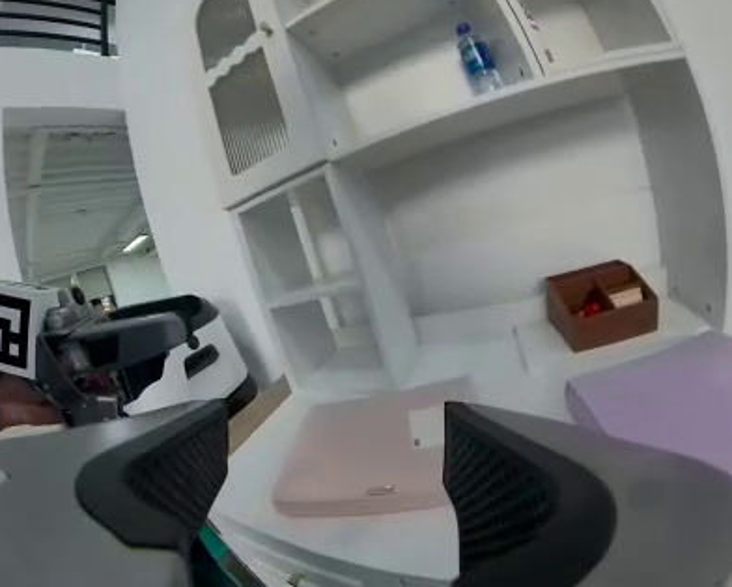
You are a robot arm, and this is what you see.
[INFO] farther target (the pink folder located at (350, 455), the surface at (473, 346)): the surface at (473, 346)
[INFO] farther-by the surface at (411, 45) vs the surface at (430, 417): 0.126 metres
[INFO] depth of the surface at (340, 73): 0.646 metres
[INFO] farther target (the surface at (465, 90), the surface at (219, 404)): the surface at (465, 90)
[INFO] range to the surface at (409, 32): 0.550 metres
